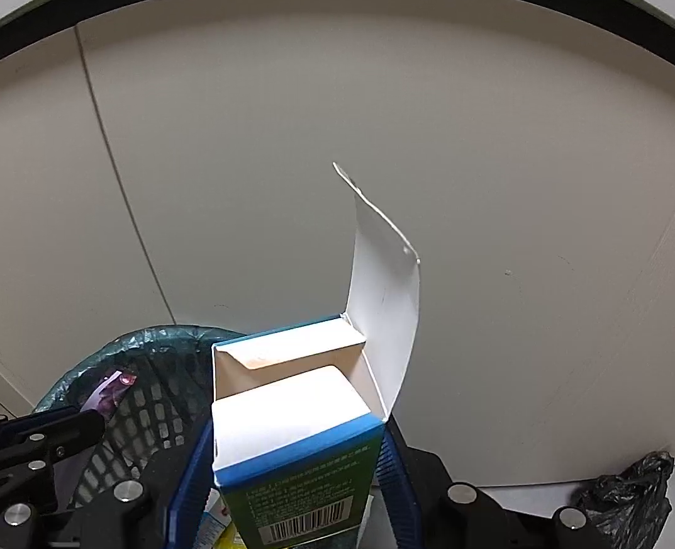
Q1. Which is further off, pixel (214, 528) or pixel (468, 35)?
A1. pixel (214, 528)

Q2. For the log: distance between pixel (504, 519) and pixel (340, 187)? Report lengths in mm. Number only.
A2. 191

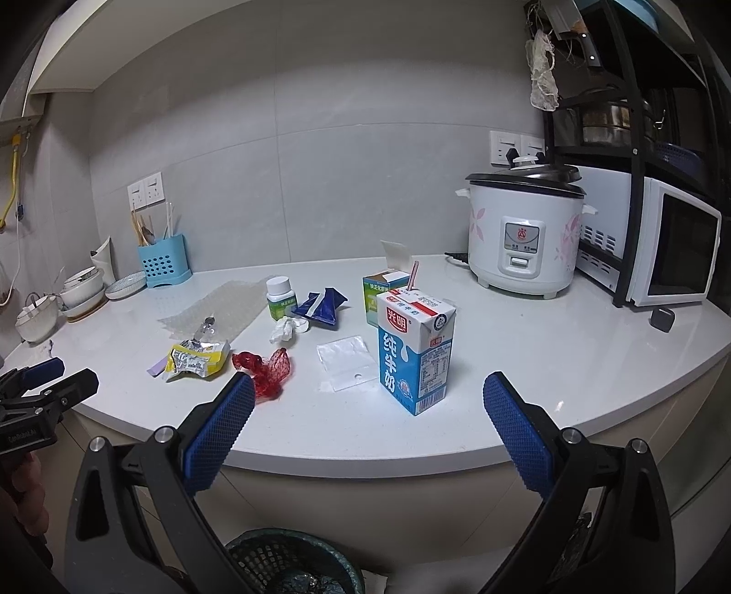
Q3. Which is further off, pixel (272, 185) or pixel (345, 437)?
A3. pixel (272, 185)

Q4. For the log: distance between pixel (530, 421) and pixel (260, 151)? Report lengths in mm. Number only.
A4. 730

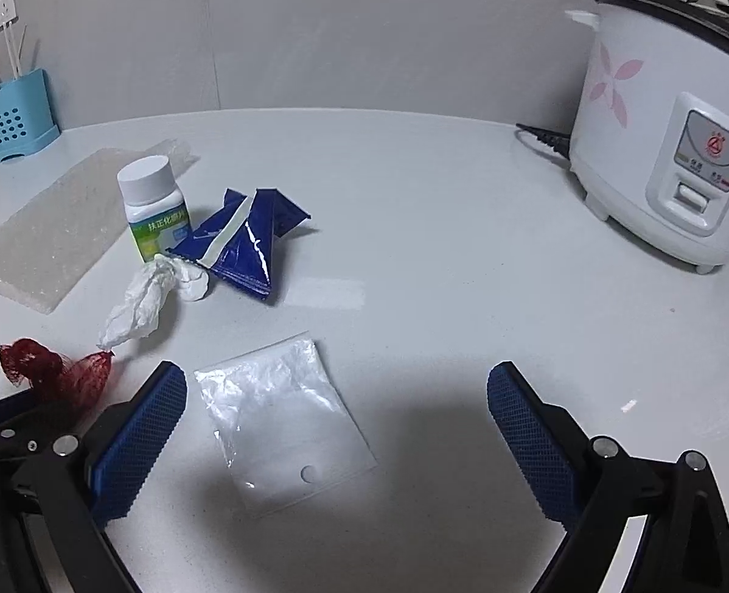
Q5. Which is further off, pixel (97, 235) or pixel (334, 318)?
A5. pixel (97, 235)

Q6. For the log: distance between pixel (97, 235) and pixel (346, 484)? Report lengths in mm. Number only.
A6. 274

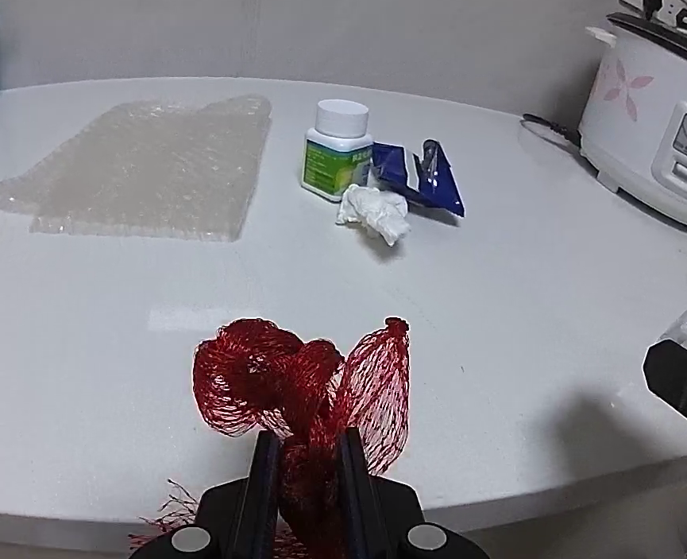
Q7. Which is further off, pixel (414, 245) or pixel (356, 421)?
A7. pixel (414, 245)

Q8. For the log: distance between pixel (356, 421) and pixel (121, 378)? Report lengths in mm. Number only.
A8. 137

